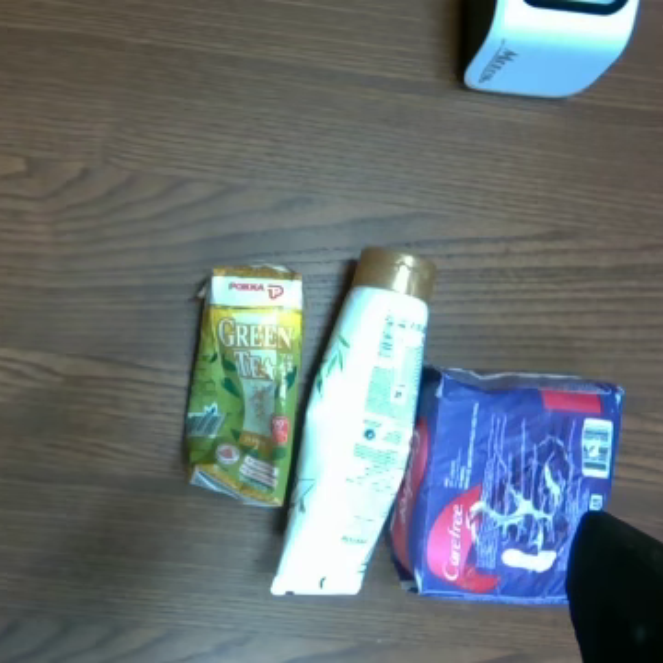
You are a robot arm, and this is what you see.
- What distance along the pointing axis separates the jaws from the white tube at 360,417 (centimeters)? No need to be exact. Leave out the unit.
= 23
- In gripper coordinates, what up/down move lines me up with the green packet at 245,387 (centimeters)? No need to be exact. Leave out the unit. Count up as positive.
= -11
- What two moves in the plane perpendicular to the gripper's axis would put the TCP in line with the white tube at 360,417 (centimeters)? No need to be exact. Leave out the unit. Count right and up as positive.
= (7, -13)
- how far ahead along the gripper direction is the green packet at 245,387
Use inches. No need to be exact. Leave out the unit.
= 9
